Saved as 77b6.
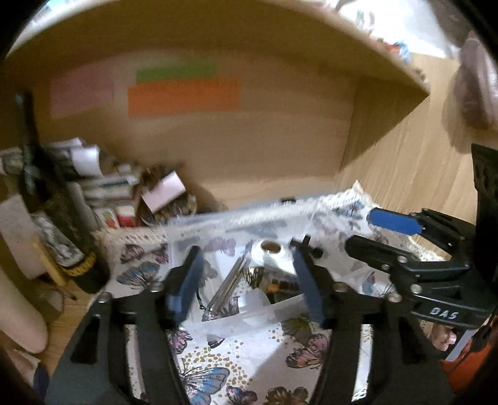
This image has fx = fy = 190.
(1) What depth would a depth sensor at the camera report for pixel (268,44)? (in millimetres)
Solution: Approx. 228 mm
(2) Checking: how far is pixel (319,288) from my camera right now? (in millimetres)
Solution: Approx. 77 mm
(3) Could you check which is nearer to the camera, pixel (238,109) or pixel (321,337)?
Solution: Pixel (321,337)
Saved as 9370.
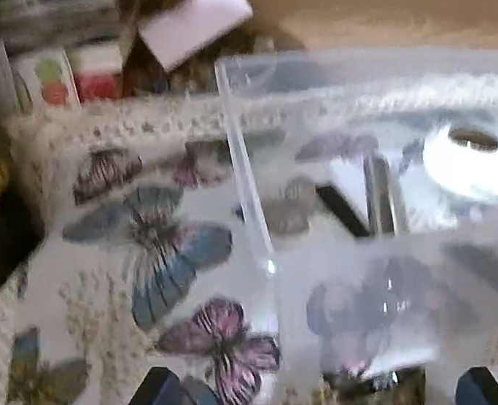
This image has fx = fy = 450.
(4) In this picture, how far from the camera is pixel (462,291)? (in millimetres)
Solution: Approx. 146 mm
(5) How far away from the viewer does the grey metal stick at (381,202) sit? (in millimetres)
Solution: Approx. 232 mm
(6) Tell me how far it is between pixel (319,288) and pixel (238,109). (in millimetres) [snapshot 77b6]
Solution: Approx. 342 mm
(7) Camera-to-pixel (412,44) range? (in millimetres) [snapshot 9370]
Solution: Approx. 394 mm
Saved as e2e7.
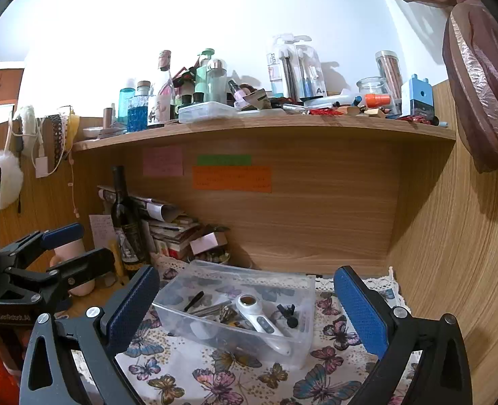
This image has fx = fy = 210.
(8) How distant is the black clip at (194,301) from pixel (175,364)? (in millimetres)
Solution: Approx. 161 mm
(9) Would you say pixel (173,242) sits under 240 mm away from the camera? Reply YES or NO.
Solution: NO
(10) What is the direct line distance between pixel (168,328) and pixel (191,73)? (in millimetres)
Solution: Approx. 531 mm
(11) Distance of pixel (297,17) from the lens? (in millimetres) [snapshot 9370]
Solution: Approx. 365 mm
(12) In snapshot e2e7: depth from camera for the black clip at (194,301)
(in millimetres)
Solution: Approx. 389 mm
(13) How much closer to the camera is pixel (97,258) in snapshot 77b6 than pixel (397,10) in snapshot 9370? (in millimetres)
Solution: 164 mm
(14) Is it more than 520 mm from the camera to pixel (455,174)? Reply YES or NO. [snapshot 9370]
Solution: NO
